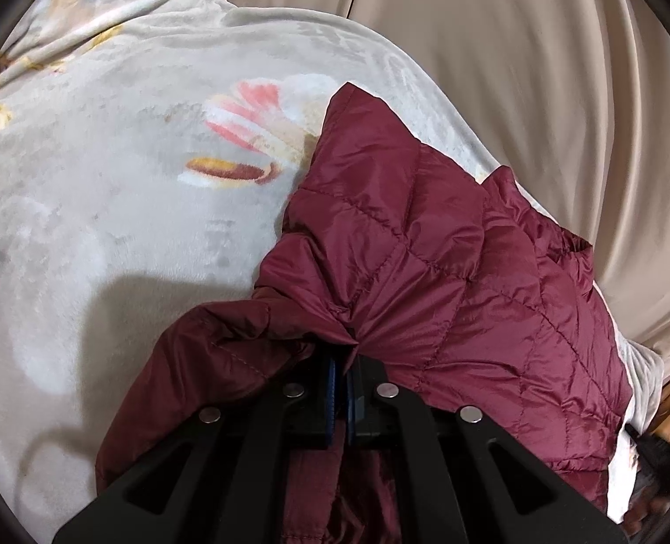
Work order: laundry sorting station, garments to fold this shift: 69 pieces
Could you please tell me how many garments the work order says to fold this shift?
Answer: 69 pieces
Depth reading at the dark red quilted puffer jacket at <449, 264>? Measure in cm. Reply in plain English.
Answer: The camera is 14.6 cm from the dark red quilted puffer jacket at <449, 264>.
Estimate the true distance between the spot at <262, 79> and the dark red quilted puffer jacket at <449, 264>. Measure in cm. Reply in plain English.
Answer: Around 21.3 cm, point to point.
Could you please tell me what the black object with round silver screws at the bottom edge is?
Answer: A robotic or hand-held gripper
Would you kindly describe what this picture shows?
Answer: A black gripper reaches toward a dark red quilted garment lying on a pale grey fabric surface with a floral print, with beige draped cloth behind it.
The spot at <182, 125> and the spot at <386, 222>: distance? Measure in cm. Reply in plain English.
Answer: roughly 14.7 cm
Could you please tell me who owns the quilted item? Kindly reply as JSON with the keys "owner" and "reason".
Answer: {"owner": null, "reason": "The photo does not show who owns the item, so I cannot tell."}
